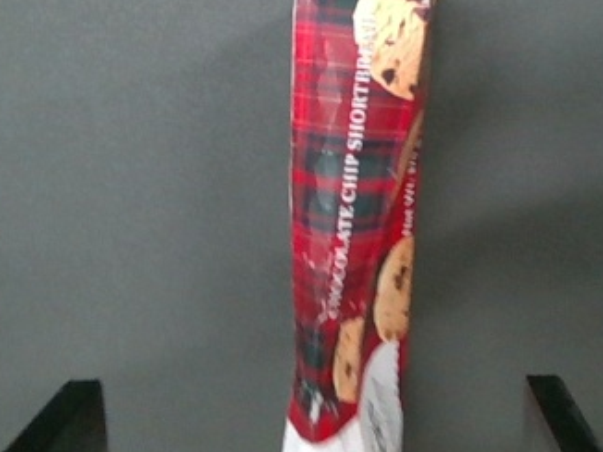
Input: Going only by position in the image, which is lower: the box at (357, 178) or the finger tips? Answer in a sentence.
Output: In the image, the finger tips appear lower than the box at (357, 178).
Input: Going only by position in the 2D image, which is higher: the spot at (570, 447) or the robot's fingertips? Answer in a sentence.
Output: The robot's fingertips are higher in the 2D image.
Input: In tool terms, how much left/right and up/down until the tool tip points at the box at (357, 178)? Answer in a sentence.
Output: Shift 1.1 centimetres right and 3.6 centimetres up.
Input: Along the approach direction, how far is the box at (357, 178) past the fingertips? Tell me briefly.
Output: 5.4 centimetres along the approach axis.
